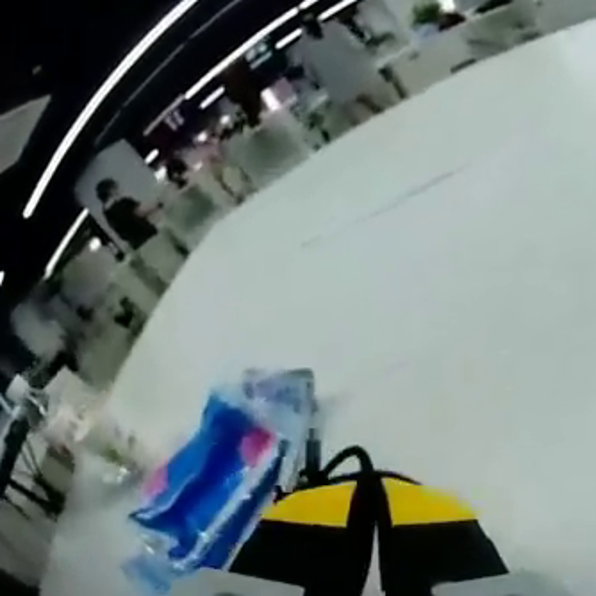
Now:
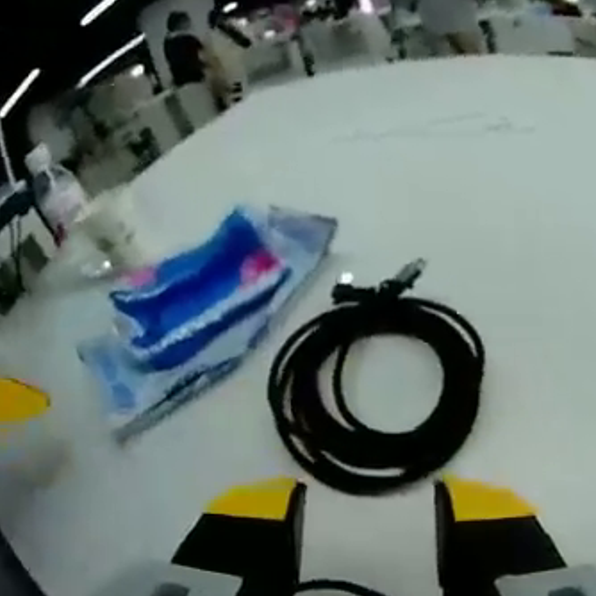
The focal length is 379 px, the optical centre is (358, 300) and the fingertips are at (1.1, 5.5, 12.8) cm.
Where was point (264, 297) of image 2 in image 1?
[273, 474]
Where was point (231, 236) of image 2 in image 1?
[217, 427]
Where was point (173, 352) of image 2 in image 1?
[211, 555]
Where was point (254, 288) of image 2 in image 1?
[260, 468]
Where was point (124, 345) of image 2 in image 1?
[163, 561]
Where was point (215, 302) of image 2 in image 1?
[230, 494]
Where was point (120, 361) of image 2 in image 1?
[166, 575]
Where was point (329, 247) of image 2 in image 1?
[314, 399]
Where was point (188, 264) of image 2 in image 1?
[190, 467]
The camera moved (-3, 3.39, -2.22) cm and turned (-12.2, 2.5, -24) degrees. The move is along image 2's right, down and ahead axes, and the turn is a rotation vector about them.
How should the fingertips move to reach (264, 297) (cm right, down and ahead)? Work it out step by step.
Match in image 1: (273, 474)
Lens distortion: too large to triangulate
Estimated depth ≈ 25.5 cm
Right of the camera = (x − centre x) × depth / focal length = (264 − 358) × 25.5 / 379 = -6.3 cm
Down from the camera = (y − centre y) × depth / focal length = (297 − 300) × 25.5 / 379 = -0.2 cm
Offset = (right, down, depth) − fingertips = (-6.3, -0.2, 25.5) − (1.1, 5.5, 12.8) = (-7.4, -5.7, 12.7) cm
Between the fingers? no
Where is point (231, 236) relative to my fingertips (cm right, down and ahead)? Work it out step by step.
Match in image 1: (217, 427)
Lens distortion: too large to triangulate
Estimated depth ≈ 27.4 cm
Right of the camera ≈ -9.7 cm
Down from the camera ≈ -4.9 cm
Offset = (right, down, depth) − fingertips = (-9.7, -4.9, 27.4) − (1.1, 5.5, 12.8) = (-10.8, -10.4, 14.6) cm
Between the fingers? no
